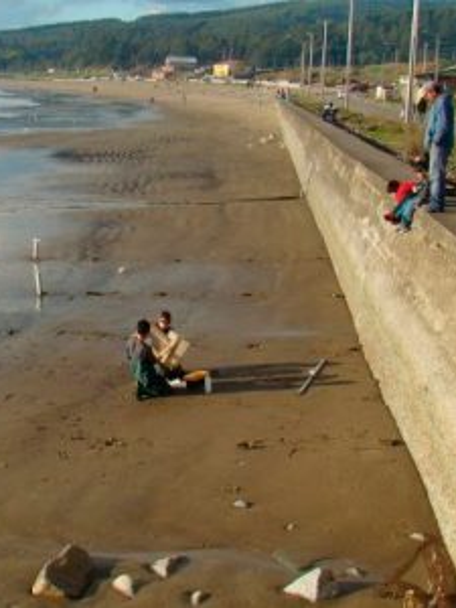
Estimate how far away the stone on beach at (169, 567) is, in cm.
733.6
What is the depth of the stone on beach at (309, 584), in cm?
689.8
